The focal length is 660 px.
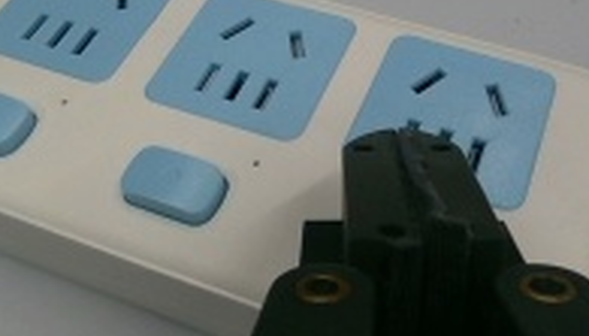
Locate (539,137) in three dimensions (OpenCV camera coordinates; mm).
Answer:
(45, -6, 118)

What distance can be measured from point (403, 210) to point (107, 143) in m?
0.07

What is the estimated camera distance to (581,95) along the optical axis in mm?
124

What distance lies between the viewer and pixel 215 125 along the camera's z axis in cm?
12.7

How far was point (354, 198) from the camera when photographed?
0.09 m

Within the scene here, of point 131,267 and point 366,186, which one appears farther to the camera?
point 131,267

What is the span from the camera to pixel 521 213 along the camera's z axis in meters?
0.11

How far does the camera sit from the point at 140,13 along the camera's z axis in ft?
0.48

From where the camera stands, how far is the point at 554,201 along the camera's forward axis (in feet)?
0.36

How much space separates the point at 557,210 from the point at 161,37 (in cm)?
8.7

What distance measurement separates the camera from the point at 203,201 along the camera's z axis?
0.381 ft

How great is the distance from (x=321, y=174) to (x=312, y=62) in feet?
0.09

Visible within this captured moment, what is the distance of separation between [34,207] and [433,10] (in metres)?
0.11

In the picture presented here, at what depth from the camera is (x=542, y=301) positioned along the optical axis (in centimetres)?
7.0

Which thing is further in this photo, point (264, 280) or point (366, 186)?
point (264, 280)

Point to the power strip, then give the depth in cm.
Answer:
[86,125], 13.1 cm

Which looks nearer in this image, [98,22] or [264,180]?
[264,180]

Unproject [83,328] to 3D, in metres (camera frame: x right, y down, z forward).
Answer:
(-0.043, 0.033, 0.138)
